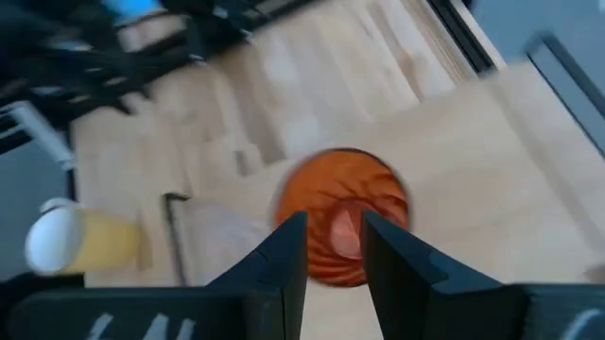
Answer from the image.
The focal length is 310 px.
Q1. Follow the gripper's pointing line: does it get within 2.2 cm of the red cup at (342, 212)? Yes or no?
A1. no

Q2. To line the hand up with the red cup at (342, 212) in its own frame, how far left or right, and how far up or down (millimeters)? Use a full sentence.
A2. The alignment correction needed for the red cup at (342, 212) in the tool frame is 11 mm right and 40 mm down.

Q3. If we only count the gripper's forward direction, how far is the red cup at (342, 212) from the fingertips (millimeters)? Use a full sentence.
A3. Along where the gripper points, the separation between its tips and the red cup at (342, 212) is 80 mm.

